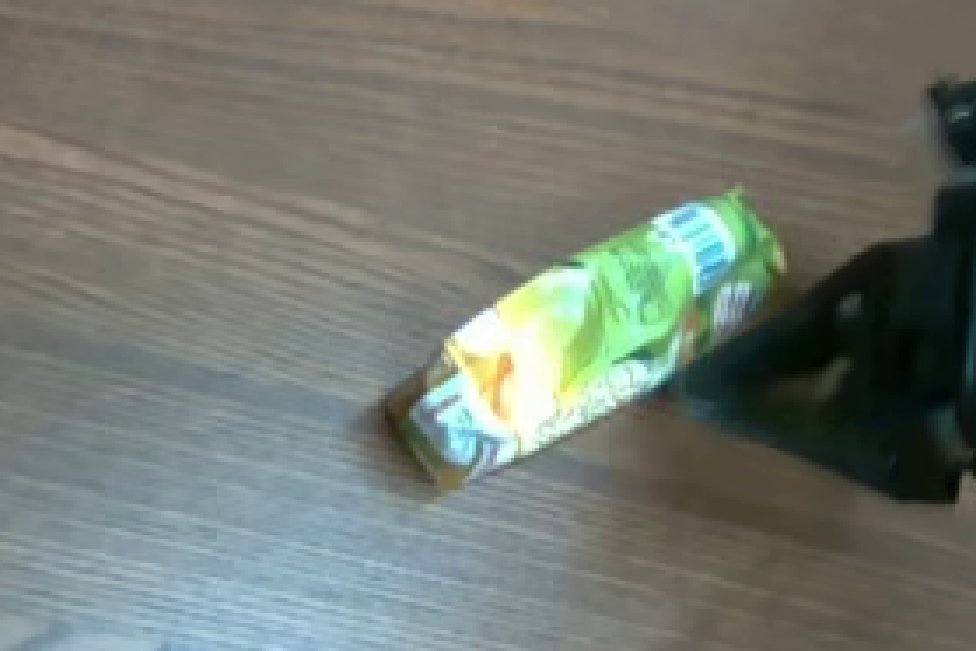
Question: Please work out how wide the green packet is.
Answer: 5.0 cm

Question: Please tell me the depth of the green packet as seen from the camera.
Answer: 35.3 cm

Question: I'd like the distance from the camera to the barcode at (697,229).
Answer: 38.0 cm

